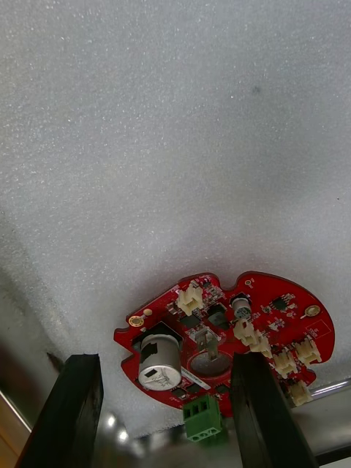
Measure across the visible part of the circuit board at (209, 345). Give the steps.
Real size ≈ 8.9 cm
Endpoints: (127, 376), (321, 304)
Size in pixels = √((321 - 127)² + (376 - 304)²) = 207 px
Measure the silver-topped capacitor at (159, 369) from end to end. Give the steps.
Real size ≈ 2.0 cm
Endpoints: (159, 334), (159, 390)
Size in pixels = 390 - 334 = 56 px
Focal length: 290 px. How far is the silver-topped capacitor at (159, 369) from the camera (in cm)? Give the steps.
Distance = focal length × real size / size in pixels = 290 × 2.0 / 56 = 10.4 cm
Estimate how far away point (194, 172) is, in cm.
10.3
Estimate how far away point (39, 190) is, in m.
0.098
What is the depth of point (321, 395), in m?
0.149
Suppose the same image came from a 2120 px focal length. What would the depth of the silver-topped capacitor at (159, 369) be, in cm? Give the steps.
Distance = focal length × real size / size in pixels = 2120 × 2.0 / 56 = 75.7 cm
